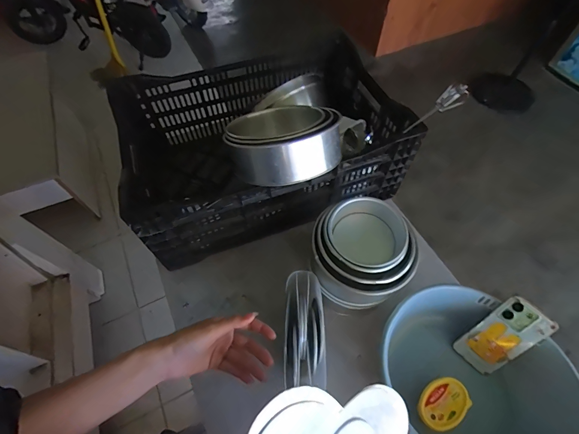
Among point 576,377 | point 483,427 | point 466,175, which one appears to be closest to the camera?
point 576,377

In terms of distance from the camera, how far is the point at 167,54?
87.60 inches

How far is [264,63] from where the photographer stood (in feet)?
2.599

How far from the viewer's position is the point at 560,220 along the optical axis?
1.401 m

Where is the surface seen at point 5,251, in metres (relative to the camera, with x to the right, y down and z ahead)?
(-0.848, 0.104, 0.910)

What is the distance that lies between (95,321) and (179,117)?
991mm

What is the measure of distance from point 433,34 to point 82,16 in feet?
8.243

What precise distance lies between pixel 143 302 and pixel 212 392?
93.9cm

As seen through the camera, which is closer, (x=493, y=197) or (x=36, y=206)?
(x=36, y=206)

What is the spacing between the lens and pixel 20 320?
1069 millimetres

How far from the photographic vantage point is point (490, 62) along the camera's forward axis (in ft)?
6.301

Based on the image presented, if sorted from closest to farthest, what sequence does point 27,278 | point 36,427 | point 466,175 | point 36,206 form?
point 36,427, point 27,278, point 36,206, point 466,175

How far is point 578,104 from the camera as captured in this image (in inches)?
72.84

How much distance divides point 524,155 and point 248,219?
1619 mm

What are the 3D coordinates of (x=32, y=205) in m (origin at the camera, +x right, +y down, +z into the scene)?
(-1.079, -0.048, 1.279)

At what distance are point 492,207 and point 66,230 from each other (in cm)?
211.4

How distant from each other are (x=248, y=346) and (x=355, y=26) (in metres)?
2.434

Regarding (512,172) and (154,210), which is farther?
(512,172)

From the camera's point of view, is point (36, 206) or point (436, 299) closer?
point (436, 299)

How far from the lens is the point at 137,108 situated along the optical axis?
2.498ft

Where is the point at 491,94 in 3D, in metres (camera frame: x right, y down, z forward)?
(1.454, -0.882, 2.198)

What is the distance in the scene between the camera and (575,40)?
201.5 cm

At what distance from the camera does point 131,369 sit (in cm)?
33.2
